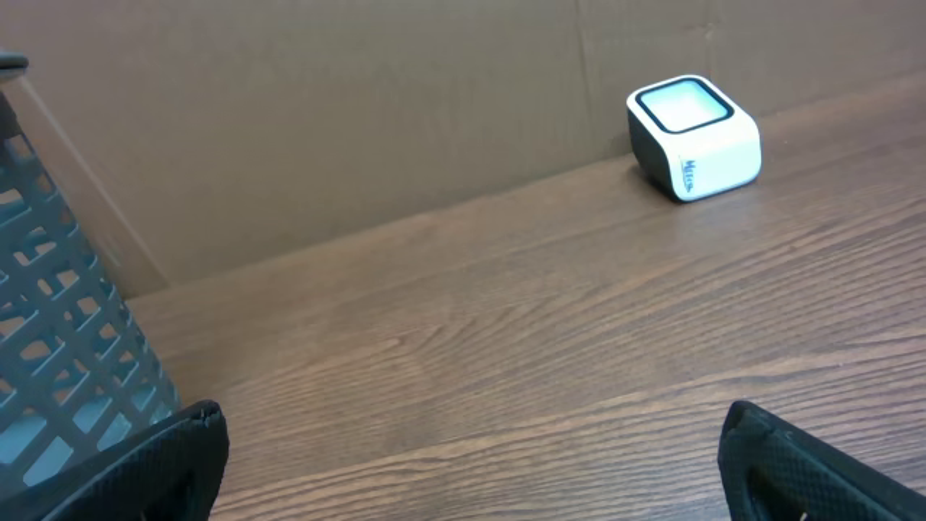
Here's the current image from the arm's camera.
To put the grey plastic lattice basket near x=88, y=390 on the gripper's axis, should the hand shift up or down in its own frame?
Down.
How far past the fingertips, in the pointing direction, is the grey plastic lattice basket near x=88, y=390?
14 centimetres.
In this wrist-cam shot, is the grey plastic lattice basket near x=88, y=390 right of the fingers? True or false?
False.
